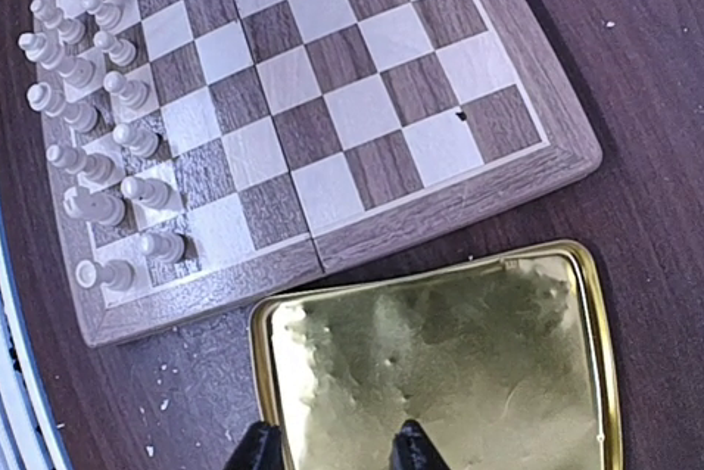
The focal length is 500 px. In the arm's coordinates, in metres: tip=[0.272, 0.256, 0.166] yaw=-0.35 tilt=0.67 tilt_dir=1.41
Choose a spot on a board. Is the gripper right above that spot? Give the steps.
Board: pixel (360, 90)
Where the gripper would land: (380, 355)
Error right in the picture ≈ -0.003 m
Error up in the picture ≈ 0.129 m
Picture right, in the arm's axes = (cos(yaw), sin(yaw)) = (cos(-0.35), sin(-0.35)) = (0.939, -0.343)
Picture up, in the arm's axes = (-sin(yaw), cos(yaw)) = (0.343, 0.939)
Move = error right × picture right + error up × picture up = -0.003 × (0.939, -0.343) + 0.129 × (0.343, 0.939) = (0.041, 0.122) m
Target = tip + move = (0.272, 0.256) + (0.041, 0.122) = (0.313, 0.378) m
Distance to move = √(0.041² + 0.122²) = 0.129 m
Lined up (within 0.02 m)? 0.129 ≥ 0.02, so no
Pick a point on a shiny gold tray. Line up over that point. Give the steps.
Shiny gold tray: pixel (488, 351)
Where the gripper would land: (380, 355)
Error right in the picture ≈ 0.054 m
Error up in the picture ≈ 0.000 m
Picture right, in the arm's axes = (cos(yaw), sin(yaw)) = (cos(-0.35), sin(-0.35)) = (0.939, -0.343)
Picture up, in the arm's axes = (-sin(yaw), cos(yaw)) = (0.343, 0.939)
Move = error right × picture right + error up × picture up = 0.054 × (0.939, -0.343) + 0.000 × (0.343, 0.939) = (0.051, -0.019) m
Target = tip + move = (0.272, 0.256) + (0.051, -0.019) = (0.323, 0.237) m
Distance to move = √(0.051² + (-0.019)²) = 0.054 m
Lined up to begin with (within 0.02 m)? 0.054 ≥ 0.02, so no
